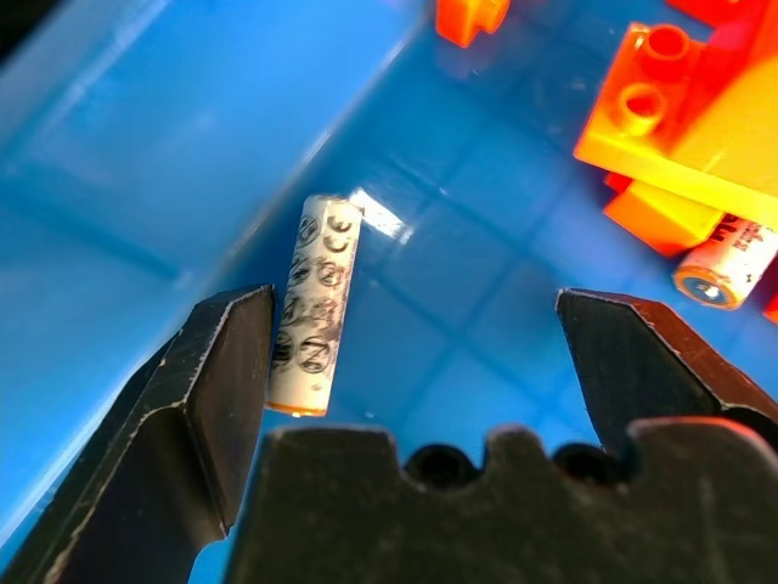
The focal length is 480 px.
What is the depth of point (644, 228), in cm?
11.4
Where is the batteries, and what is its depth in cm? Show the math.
Pixel: (313, 304)
Edges: (294, 415), (334, 196)
Size in pixels = sqrt((334 - 294)^2 + (415 - 196)^2) = 223 px
Actual size: about 4.9 cm
Distance = focal length * actual size / size in pixels = 480 * 4.9 / 223 = 10.5 cm
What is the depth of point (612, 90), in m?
0.101
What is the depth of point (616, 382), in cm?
8.3
